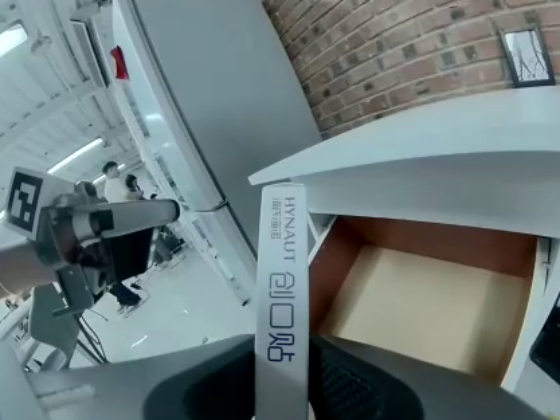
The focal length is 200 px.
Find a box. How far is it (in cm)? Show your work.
Pixel: (281, 332)
Edges: (255, 336), (308, 336)
Size in the image = 308 - 255 = 53 px
Physical size ~ 2.4 cm
Distance = focal length * physical size / size in the image = 200 * 2.4 / 53 = 9.1 cm
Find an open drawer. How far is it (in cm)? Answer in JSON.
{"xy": [435, 302], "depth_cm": 24.0}
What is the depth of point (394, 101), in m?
0.559
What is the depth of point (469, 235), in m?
0.192
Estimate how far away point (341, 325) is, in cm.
32.2
